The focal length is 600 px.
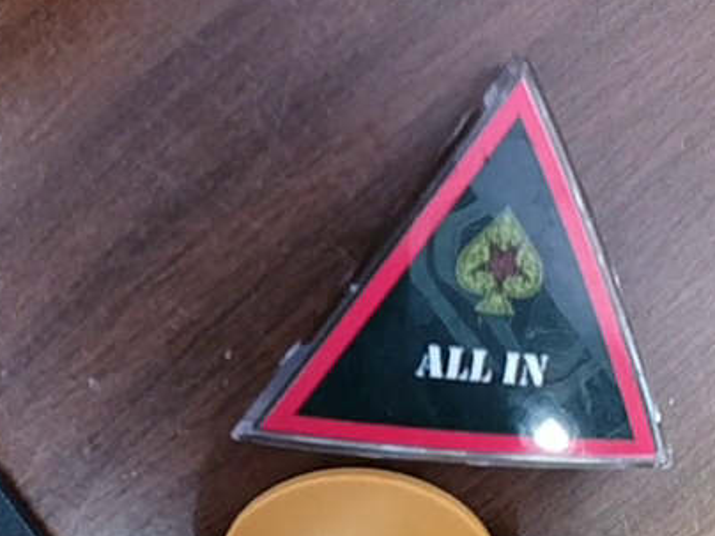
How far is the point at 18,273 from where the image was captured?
89 mm

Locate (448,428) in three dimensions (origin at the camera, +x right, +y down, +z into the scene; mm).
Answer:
(13, 23, 82)

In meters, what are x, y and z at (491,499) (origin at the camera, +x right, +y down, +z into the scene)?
(0.022, 0.039, 0.094)

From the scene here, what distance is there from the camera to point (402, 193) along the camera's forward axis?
9.0 cm

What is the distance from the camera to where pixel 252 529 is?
86 mm

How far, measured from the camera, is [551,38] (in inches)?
3.46

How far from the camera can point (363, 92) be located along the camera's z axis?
0.088m

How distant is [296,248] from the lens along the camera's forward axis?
0.090 metres

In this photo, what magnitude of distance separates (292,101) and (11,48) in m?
0.050

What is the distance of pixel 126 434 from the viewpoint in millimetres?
92

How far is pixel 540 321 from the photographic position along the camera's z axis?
82mm

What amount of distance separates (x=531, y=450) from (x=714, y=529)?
0.173 feet

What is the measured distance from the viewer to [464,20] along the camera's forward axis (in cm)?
8.7

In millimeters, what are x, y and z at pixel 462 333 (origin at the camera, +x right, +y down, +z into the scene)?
(14, 9, 82)

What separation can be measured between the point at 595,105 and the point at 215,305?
0.068 meters

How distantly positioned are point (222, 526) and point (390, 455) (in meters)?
0.034

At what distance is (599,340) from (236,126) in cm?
6.2
